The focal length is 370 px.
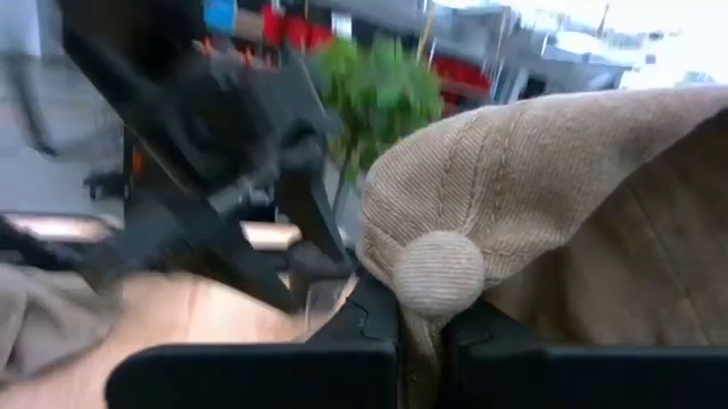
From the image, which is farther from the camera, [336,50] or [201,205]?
[336,50]

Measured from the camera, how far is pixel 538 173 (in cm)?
7.6

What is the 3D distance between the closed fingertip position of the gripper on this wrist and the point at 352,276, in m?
0.48

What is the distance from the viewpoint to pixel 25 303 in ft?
1.34

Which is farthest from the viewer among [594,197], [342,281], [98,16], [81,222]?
[81,222]

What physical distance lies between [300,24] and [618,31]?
14.632 ft

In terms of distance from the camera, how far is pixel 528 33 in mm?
4799

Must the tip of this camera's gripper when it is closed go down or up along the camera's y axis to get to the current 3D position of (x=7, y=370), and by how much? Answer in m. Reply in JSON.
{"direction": "down", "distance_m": 0.156}

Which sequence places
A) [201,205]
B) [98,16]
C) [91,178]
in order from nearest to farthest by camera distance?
[98,16] → [201,205] → [91,178]

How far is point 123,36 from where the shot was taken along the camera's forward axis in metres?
0.16

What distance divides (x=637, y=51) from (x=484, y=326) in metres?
6.00

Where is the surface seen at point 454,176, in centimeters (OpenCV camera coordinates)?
(2.0, -0.6, 8.1)

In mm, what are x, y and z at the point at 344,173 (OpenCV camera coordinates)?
(-31, -47, 530)

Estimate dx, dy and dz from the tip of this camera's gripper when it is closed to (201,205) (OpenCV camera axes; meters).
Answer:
(-0.098, -0.019, 0.087)

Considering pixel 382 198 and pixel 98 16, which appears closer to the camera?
pixel 382 198

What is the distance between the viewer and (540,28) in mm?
4765

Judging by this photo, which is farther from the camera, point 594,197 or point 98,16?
point 98,16

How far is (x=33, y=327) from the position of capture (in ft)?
1.36

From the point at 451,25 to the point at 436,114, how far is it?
16.543ft

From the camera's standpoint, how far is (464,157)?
8.1cm

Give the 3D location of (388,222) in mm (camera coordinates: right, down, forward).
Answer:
(5, 4, 85)

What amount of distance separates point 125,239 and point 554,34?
5726mm

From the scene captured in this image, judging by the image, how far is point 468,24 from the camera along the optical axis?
4.84 metres

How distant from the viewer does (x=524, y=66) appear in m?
4.93

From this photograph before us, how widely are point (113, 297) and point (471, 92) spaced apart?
515.7 cm

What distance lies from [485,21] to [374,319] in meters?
5.58

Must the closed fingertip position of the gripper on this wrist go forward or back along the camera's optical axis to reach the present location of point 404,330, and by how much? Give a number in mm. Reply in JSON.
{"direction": "back", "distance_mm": 36}
